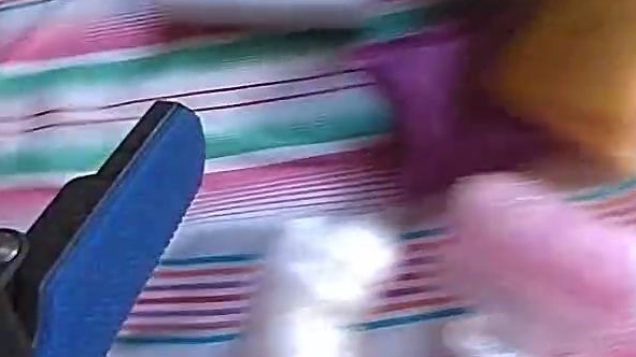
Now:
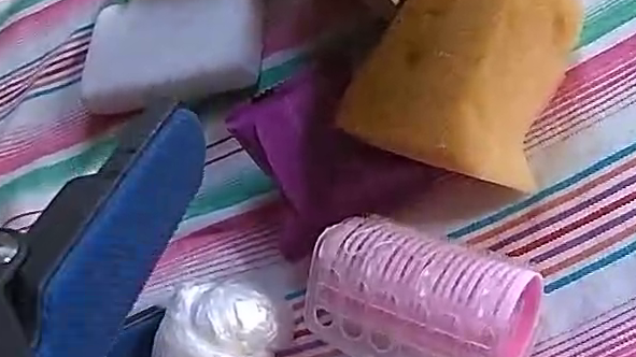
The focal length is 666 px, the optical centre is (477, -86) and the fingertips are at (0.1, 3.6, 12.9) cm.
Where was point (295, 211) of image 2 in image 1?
[416, 155]
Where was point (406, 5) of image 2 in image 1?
out of view
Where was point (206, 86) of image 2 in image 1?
[308, 19]
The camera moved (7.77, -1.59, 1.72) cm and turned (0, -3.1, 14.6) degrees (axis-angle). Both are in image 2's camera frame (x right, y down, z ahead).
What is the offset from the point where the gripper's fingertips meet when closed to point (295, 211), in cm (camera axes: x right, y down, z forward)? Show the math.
Same point in image 1: (416, 155)
Lens distortion: too large to triangulate
Depth by eye ~ 20.3 cm
Right of the camera ~ -6.2 cm
Down from the camera ~ 10.0 cm
Offset = (right, down, depth) - fingertips = (-6.2, 10.0, 20.3) - (0.1, 3.6, 12.9) = (-6.3, 6.4, 7.4) cm
Is that point where the fingertips would close? no
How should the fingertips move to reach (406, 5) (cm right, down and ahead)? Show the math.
Same point in image 1: out of view, so can't triangulate
Depth by eye ~ 22.1 cm
Right of the camera = (x - centre x) * depth / focal length = (406 - 477) * 22.1 / 666 = -2.4 cm
Down from the camera = (y - centre y) * depth / focal length = (5 - (-86)) * 22.1 / 666 = 3.0 cm
Offset = (right, down, depth) - fingertips = (-2.4, 3.0, 22.1) - (0.1, 3.6, 12.9) = (-2.5, -0.6, 9.2) cm
Is that point where the fingertips would close? no
